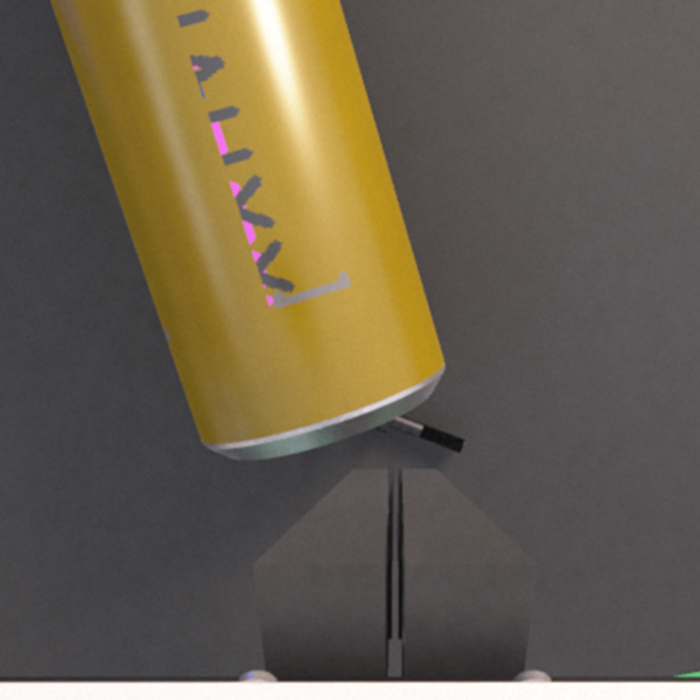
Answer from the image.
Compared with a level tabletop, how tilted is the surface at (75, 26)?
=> 46 deg
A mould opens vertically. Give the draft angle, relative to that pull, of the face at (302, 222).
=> 68 deg
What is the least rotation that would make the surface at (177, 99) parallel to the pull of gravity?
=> 83 deg
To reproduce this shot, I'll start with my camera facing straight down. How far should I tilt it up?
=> 9 deg
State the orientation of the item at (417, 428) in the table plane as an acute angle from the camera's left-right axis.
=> 21 deg
